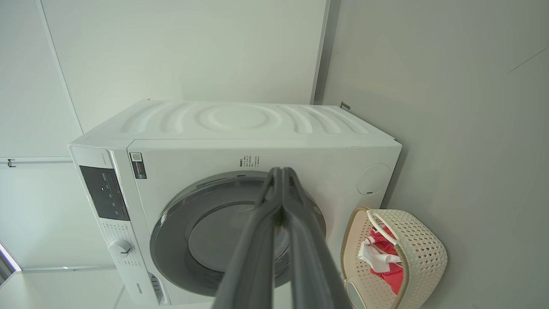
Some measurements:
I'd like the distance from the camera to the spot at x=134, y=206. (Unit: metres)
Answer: About 0.422 m
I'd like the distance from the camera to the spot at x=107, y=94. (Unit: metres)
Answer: About 0.792 m
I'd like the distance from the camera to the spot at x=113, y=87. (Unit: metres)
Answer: About 0.787 m
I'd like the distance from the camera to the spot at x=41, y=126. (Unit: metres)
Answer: About 0.795 m
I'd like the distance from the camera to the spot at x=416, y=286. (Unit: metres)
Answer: About 0.398 m
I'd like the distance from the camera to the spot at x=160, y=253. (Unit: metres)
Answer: About 0.437 m
